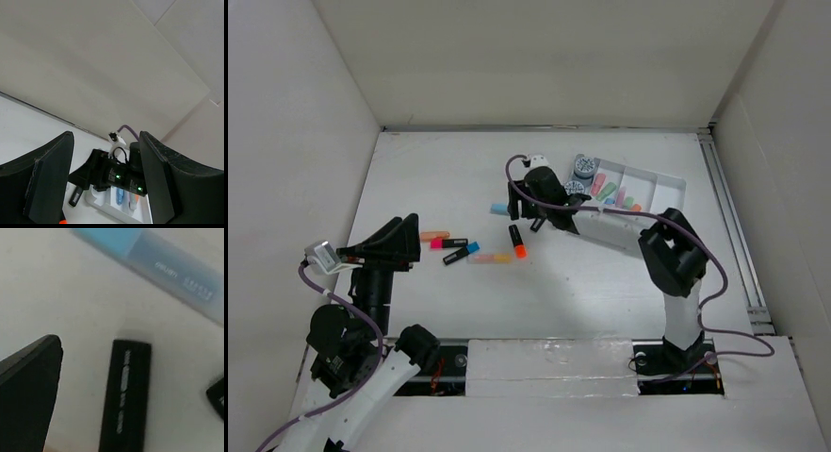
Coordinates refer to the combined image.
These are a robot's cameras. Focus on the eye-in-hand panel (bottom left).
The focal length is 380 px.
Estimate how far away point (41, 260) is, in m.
0.25
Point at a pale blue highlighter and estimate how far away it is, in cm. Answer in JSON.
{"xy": [156, 259], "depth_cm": 21.2}
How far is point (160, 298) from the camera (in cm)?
22.8
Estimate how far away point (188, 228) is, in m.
0.22
